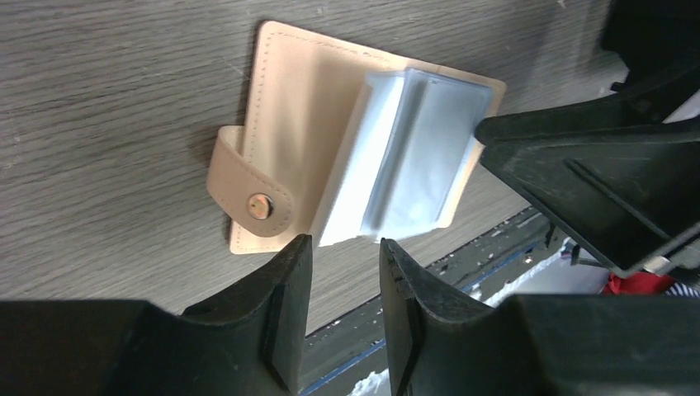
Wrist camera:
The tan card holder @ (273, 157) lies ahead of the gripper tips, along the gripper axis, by 3.3 centimetres.
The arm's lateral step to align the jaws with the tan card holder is 3.1 centimetres to the left.
